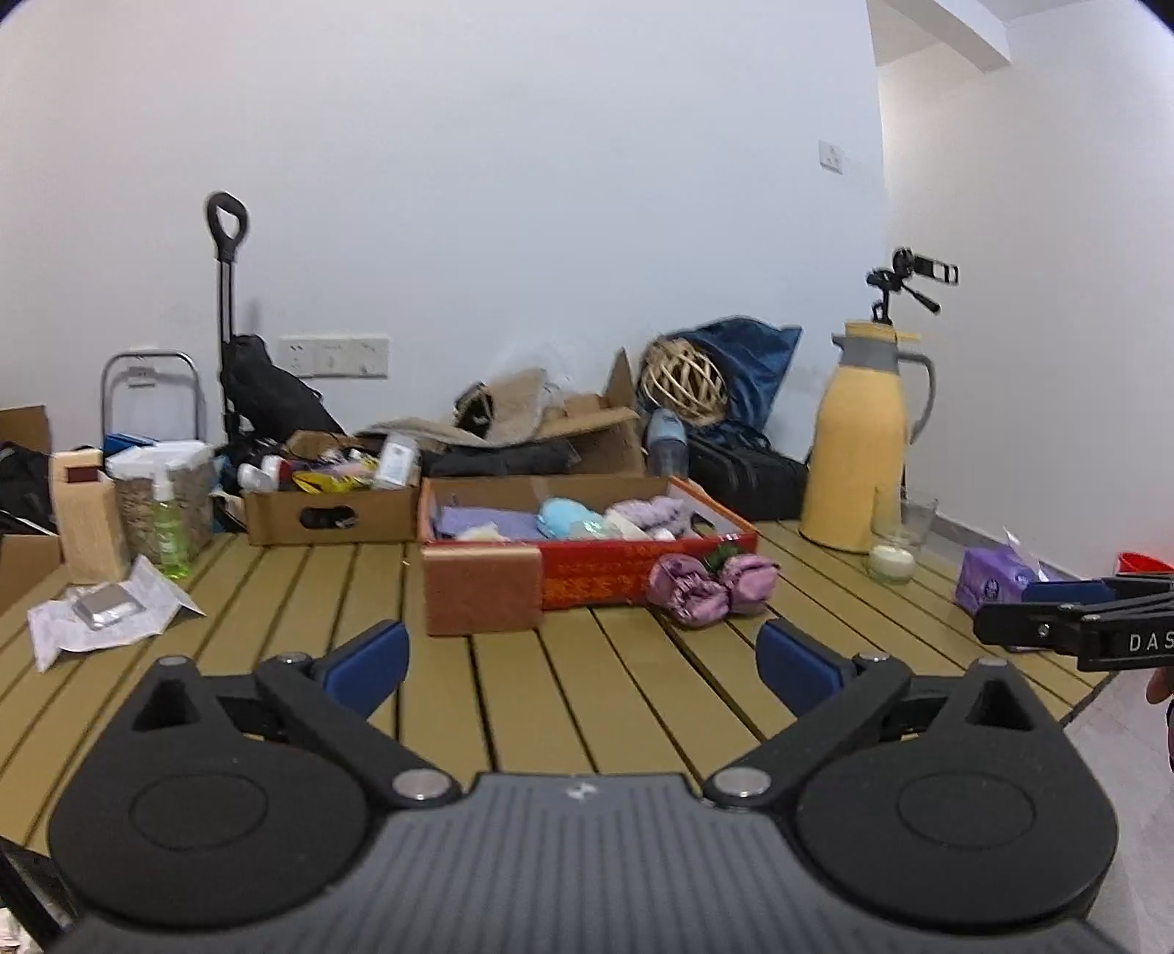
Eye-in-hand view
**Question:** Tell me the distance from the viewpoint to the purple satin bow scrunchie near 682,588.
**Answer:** Around 0.470 meters.

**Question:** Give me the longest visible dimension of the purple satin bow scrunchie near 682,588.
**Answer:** 0.078 meters or so.

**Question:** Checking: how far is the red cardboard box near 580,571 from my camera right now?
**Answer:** The camera is 0.482 meters from the red cardboard box near 580,571.

